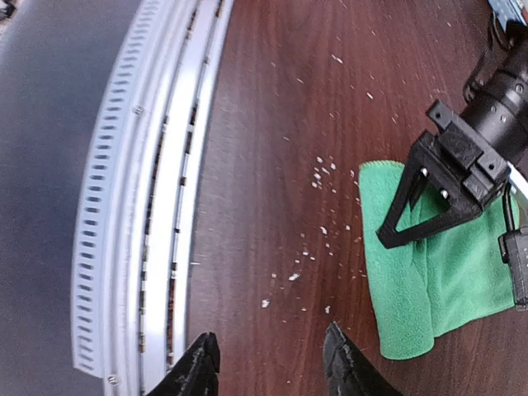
Prompt: Give the lateral move that would center the gripper on the green towel at (440, 282).
Response: right 14.8 cm

Prompt: Work out how far the green towel at (440, 282) is from the camera's viewpoint.
Response: around 20.3 cm

